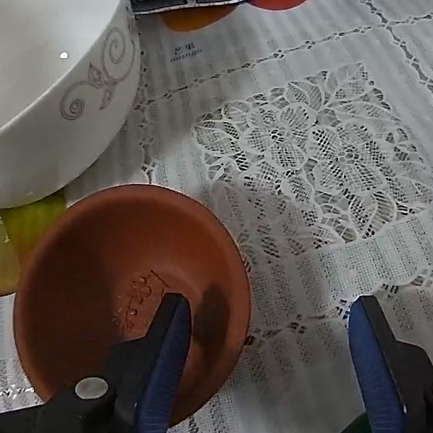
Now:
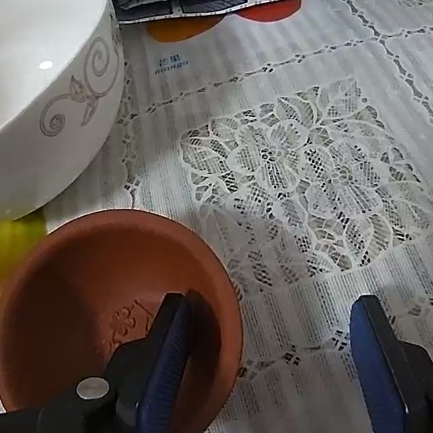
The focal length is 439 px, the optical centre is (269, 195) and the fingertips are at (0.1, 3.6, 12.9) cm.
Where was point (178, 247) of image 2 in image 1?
[191, 222]
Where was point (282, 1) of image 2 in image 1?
out of view
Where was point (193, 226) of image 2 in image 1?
[205, 202]
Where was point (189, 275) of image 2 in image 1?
[201, 248]
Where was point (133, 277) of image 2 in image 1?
[149, 249]
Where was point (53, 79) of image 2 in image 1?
[72, 68]
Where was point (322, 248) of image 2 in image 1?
[328, 221]
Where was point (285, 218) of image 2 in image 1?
[293, 195]
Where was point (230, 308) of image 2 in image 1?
[239, 280]
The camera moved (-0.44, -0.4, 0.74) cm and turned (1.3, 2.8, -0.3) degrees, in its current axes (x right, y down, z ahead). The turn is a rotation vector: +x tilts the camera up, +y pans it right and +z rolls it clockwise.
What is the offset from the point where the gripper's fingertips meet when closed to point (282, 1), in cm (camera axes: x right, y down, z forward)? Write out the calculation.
Match in image 1: out of view, so can't triangulate
Depth ≈ 21.7 cm
Right of the camera ≈ 0.7 cm
Down from the camera ≈ -10.4 cm
From the fingertips = (right, down, depth) − fingertips = (0.7, -10.4, 21.7) − (0.1, 3.6, 12.9) = (0.6, -14.0, 8.8) cm
If I closed now, would that point be between the fingertips? no
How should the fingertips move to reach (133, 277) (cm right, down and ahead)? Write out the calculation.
Match in image 1: (149, 249)
Lens distortion: small
Corrected for the turn = (149, 249) rotated by (-1.3, -2.8, 0.3) degrees = (125, 259)
Shift in y = 259 − 277 = -18 px
Pixels from centre = 259 − 195 = 64 px
Depth = (focal length × move down − pixels from centre × move ahead) / shift = (439 × (-0.4) − 64 × 0.74) / (-18) = (-175.6 − 47.36) / (-18) = -222.96 / (-18) = 12.4 cm
Right of the camera ≈ -4.0 cm
Down from the camera ≈ 2.4 cm
From the fingertips = (right, down, depth) − fingertips = (-4.0, 2.4, 12.4) − (0.1, 3.6, 12.9) = (-4.1, -1.2, -0.5) cm
If I closed now, would that point be between the fingertips? maybe
